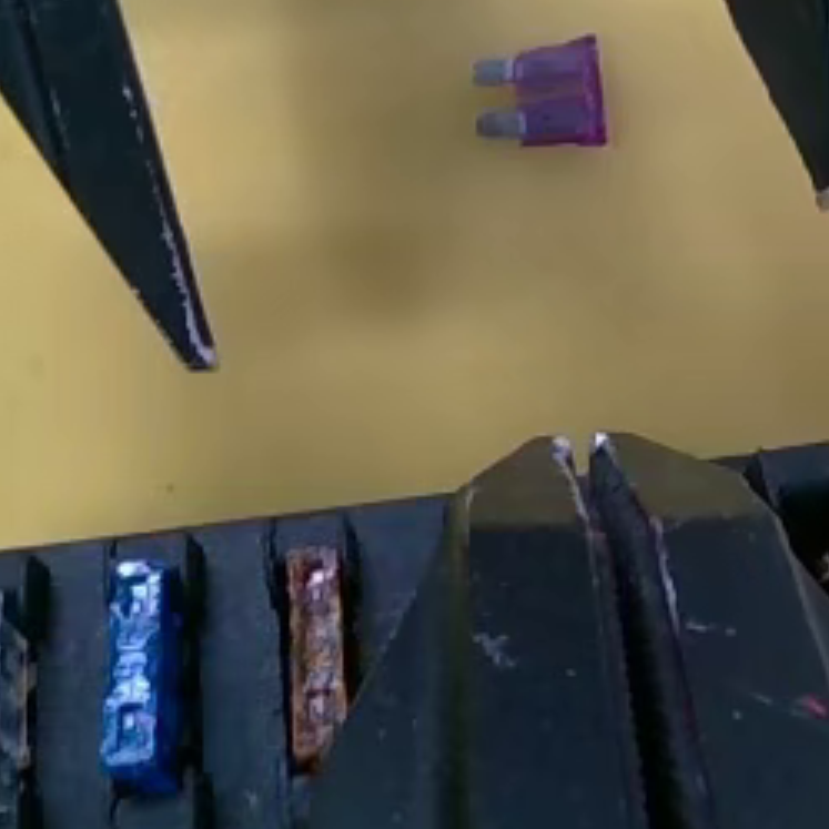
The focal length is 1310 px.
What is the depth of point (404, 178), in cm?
18.8
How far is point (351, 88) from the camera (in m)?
0.195
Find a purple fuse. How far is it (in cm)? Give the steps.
Position in the image: (554, 94)
Endpoints: (537, 47), (543, 143)
Span in the image = √((543 - 537)² + (143 - 47)²) = 96 px
Real span ≈ 1.4 cm
Distance from the camera = focal length · real span / span in the image = 1310 · 1.4 / 96 = 19.1 cm
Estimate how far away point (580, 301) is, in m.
0.178
